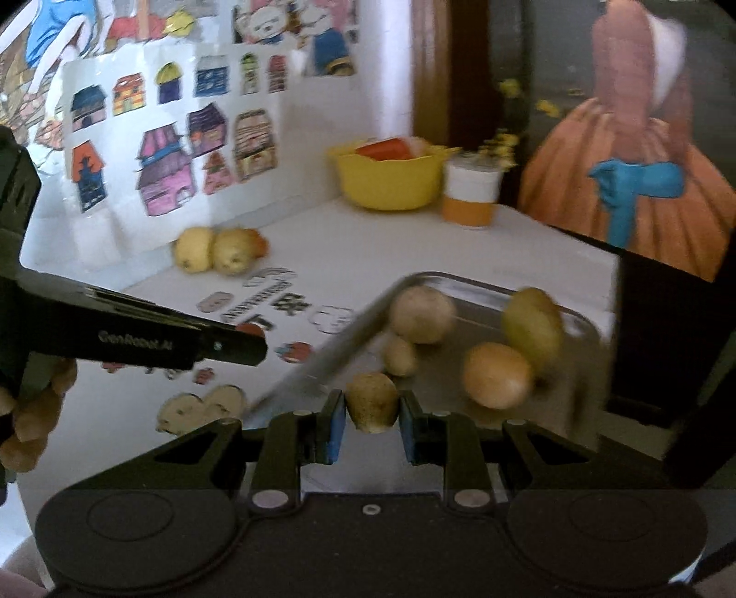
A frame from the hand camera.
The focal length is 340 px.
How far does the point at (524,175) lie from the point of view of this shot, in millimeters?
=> 729 millimeters.
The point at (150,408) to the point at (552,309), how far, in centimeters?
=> 32.1 centimeters.
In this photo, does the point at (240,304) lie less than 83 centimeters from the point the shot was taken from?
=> Yes.
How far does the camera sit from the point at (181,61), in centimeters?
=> 28.2 centimeters.
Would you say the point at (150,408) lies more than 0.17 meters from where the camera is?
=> Yes.
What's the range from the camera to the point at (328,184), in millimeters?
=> 587 millimeters.
